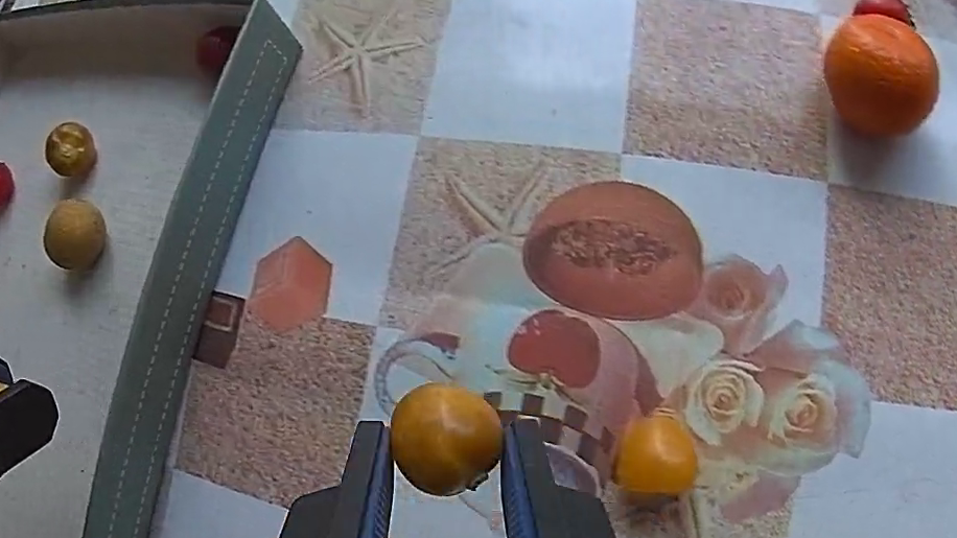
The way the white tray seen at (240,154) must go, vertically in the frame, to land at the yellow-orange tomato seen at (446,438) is down.
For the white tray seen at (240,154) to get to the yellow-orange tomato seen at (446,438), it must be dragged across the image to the right.
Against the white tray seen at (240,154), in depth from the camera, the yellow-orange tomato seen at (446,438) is closer.
